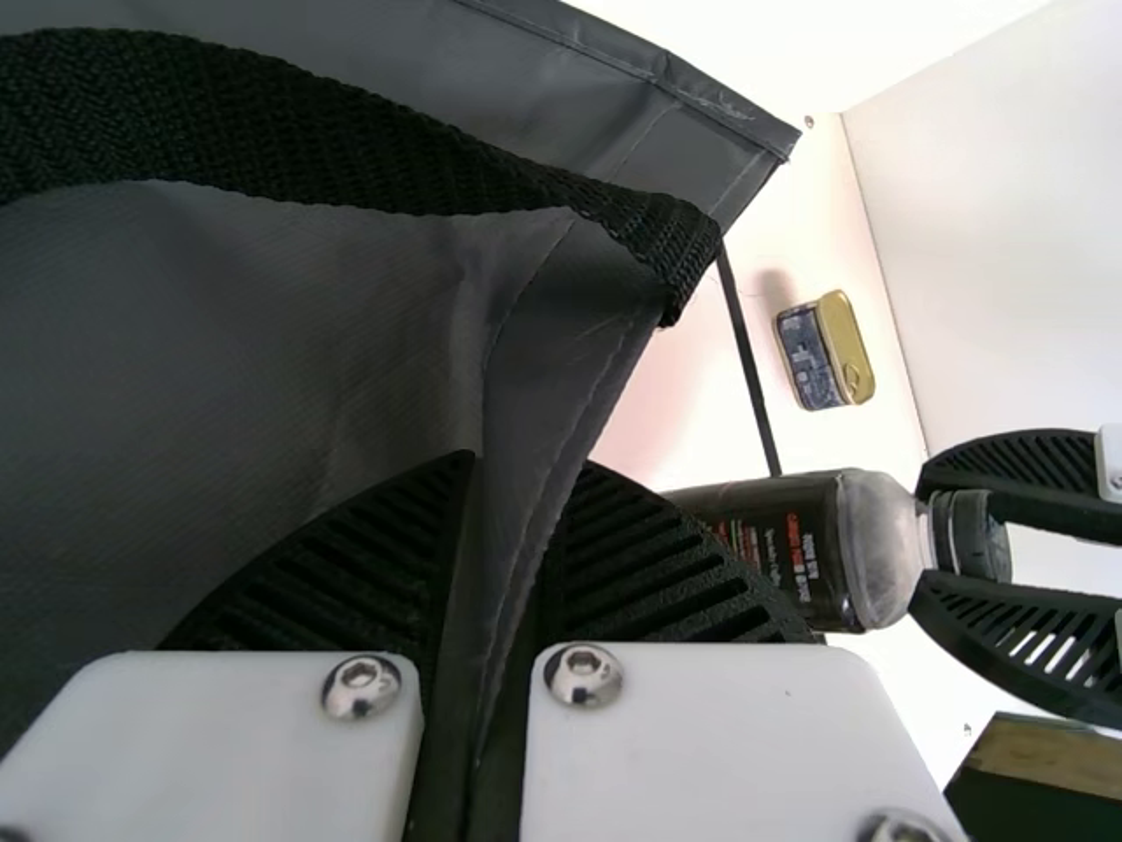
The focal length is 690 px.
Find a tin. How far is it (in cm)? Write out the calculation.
Location: (826, 351)
Opposite edges: (808, 304), (841, 406)
Span in pixels = √((841 − 808)² + (406 − 304)²) = 107 px
Physical span ≈ 8.7 cm
Distance from the camera = focal length × physical span / span in pixels = 690 × 8.7 / 107 = 56.1 cm
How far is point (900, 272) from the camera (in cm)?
72.8
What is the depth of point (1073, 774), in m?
1.97
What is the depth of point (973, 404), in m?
0.69
